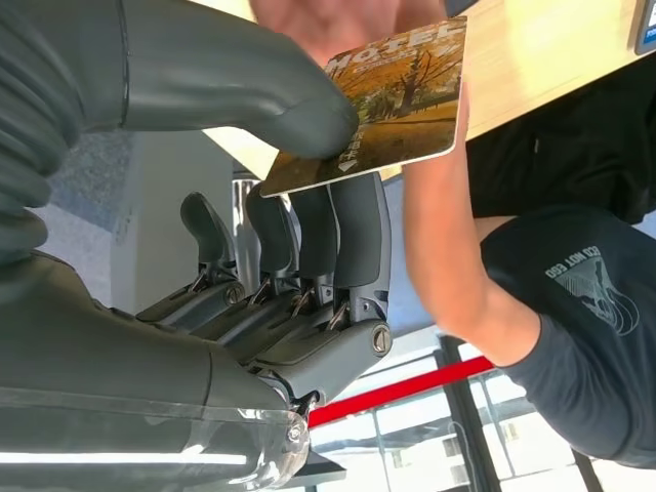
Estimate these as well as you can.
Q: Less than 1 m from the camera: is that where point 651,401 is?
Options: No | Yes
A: Yes
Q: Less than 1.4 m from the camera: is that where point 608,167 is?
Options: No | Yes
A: Yes
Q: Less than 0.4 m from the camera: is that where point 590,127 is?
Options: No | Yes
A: No
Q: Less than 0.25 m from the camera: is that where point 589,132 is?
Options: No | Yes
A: No
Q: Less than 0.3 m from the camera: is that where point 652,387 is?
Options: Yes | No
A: No
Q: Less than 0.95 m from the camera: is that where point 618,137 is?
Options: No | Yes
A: Yes
